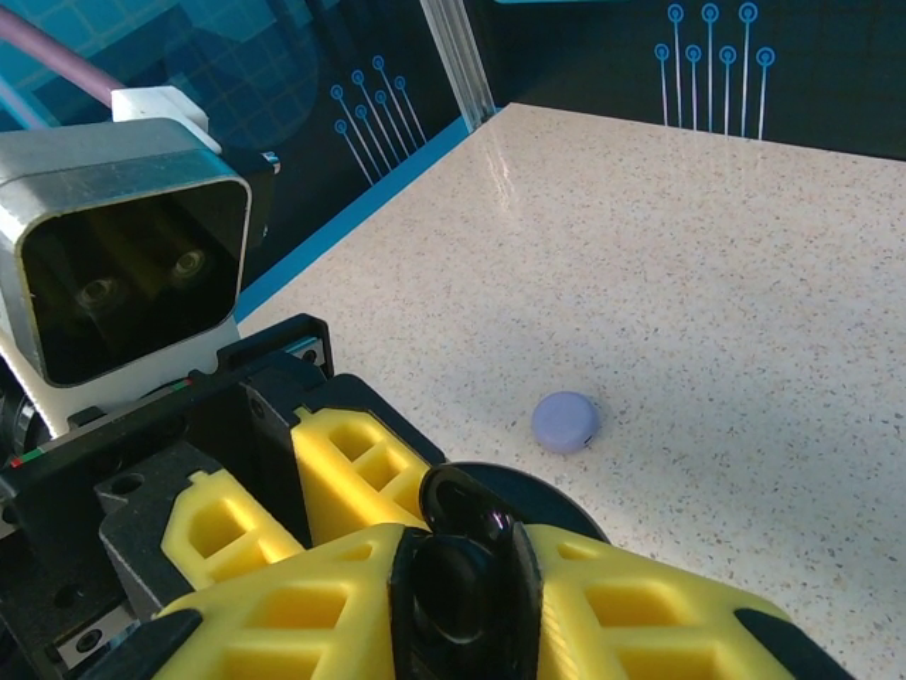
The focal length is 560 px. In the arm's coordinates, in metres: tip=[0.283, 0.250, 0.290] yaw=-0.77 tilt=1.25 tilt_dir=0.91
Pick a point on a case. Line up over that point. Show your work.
Case: pixel (545, 499)
Spot straight below the gripper: (463, 551)
Offset right in the image ~ 0.014 m
Offset up in the image ~ 0.012 m
Image right, in the arm's axes = (cos(yaw), sin(yaw)) = (cos(-0.77), sin(-0.77)) = (0.718, -0.696)
Image up, in the arm's axes = (-sin(yaw), cos(yaw)) = (0.696, 0.718)
Move = offset right * image right + offset up * image up = 0.014 * (0.718, -0.696) + 0.012 * (0.696, 0.718) = (0.018, -0.001) m
New position = tip + move = (0.283, 0.250) + (0.018, -0.001) = (0.301, 0.249) m
Length of the move = sqrt(0.018**2 + (-0.001)**2) = 0.018 m
Lined up already (within 0.02 m)? 0.018 < 0.02, so yes
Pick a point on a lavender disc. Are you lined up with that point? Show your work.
Lavender disc: pixel (565, 422)
Spot straight below the gripper: (463, 551)
Offset right in the image ~ -0.005 m (as if seen from straight overhead; perspective puts the point's pixel right of the landing spot)
Offset up in the image ~ 0.205 m
Image right, in the arm's axes = (cos(yaw), sin(yaw)) = (cos(-0.77), sin(-0.77)) = (0.718, -0.696)
Image up, in the arm's axes = (-sin(yaw), cos(yaw)) = (0.696, 0.718)
Move = offset right * image right + offset up * image up = -0.005 * (0.718, -0.696) + 0.205 * (0.696, 0.718) = (0.139, 0.151) m
New position = tip + move = (0.283, 0.250) + (0.139, 0.151) = (0.422, 0.401) m
Length of the move = sqrt(0.139**2 + 0.151**2) = 0.205 m
Lined up (within 0.02 m)? 0.205 >= 0.02, so no
